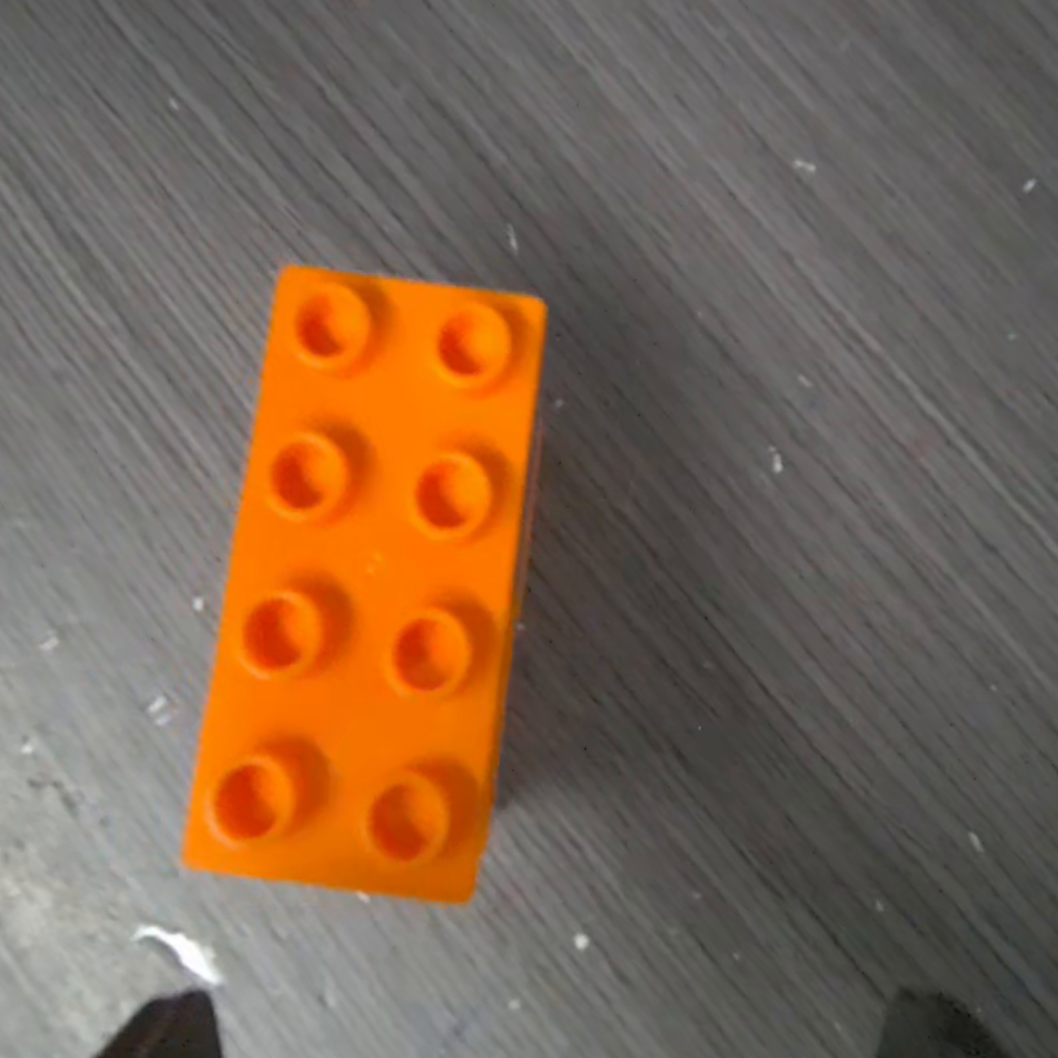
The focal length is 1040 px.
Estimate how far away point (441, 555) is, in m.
0.111
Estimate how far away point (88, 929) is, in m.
0.168
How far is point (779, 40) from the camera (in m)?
0.195
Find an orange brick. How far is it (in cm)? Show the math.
Pixel: (370, 589)
Endpoints: (231, 565), (517, 604)
Size in the image = sqrt((517 - 231)^2 + (604 - 565)^2) = 289 px
Physical size ≈ 3.1 cm
Distance from the camera = focal length * physical size / size in the image = 1040 * 3.1 / 289 = 11.2 cm
